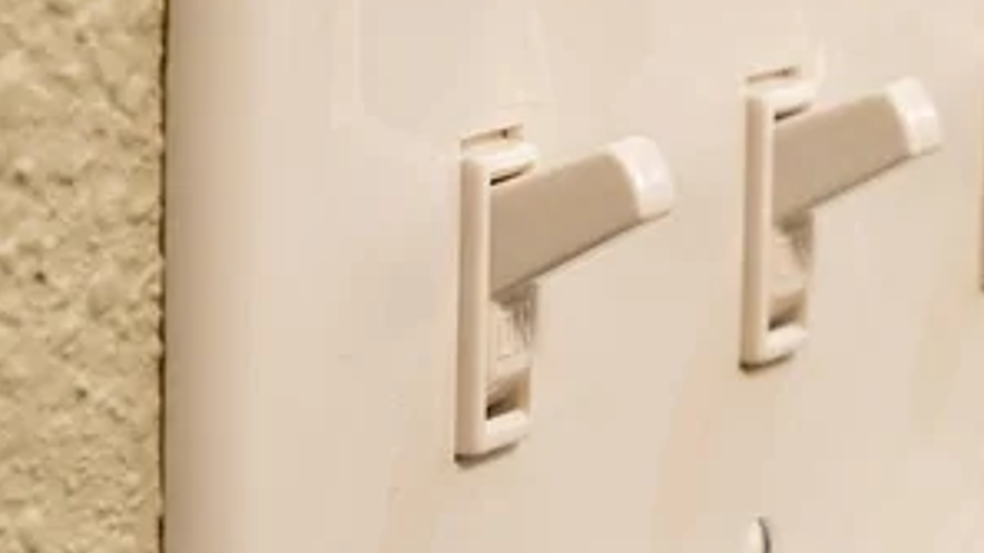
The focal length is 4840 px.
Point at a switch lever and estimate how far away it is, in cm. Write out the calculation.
Position in the image: (528, 253)
Endpoints: (455, 455), (621, 140)
Apparent size = √((621 − 455)² + (455 − 140)²) = 356 px
True size ≈ 2.8 cm
Depth = focal length × true size ÷ apparent size = 4840 × 2.8 ÷ 356 = 38.1 cm
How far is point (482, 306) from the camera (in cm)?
38.2
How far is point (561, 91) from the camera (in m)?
0.390
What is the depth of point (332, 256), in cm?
36.9
